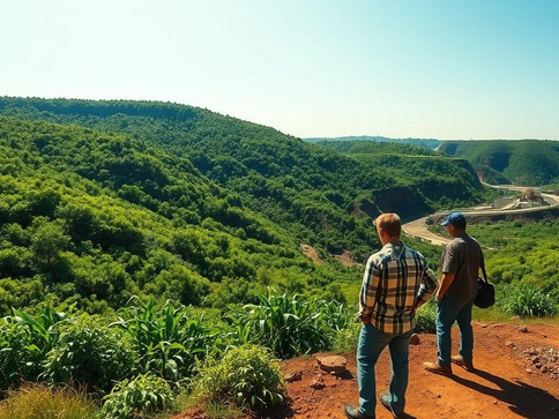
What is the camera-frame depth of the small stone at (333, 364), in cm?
487.9
